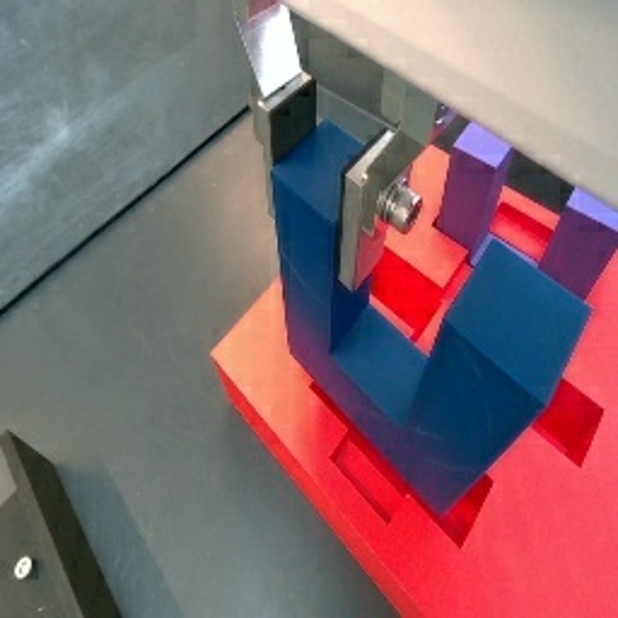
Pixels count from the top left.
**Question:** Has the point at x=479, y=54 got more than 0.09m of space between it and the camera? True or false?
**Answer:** false

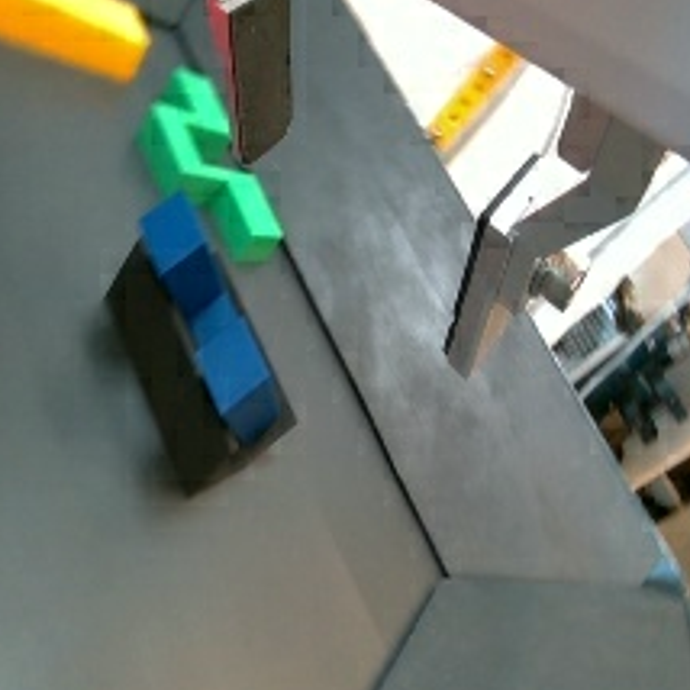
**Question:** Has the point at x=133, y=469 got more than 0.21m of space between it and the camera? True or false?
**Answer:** true

